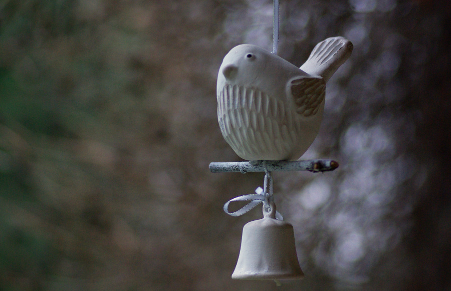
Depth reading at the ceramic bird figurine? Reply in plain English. Measured from the camera, the ceramic bird figurine is 16.8 inches away.
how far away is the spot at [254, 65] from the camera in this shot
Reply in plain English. The estimated depth of the spot at [254, 65] from the camera is 16.9 inches.
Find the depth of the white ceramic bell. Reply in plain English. Along the camera's viewing axis, the white ceramic bell is 17.3 inches out.
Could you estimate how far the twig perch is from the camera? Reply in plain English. Measured from the camera, the twig perch is 17.4 inches away.
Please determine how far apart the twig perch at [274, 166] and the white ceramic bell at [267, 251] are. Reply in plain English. A string stretched from the twig perch at [274, 166] to the white ceramic bell at [267, 251] would measure 2.0 inches.
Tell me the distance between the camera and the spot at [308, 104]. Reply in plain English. Judging by eye, the spot at [308, 104] is 17.0 inches from the camera.
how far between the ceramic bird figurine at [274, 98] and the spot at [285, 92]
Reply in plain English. Between the ceramic bird figurine at [274, 98] and the spot at [285, 92], the distance is 0.3 inches.
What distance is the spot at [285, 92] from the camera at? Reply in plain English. The depth of the spot at [285, 92] is 16.8 inches.
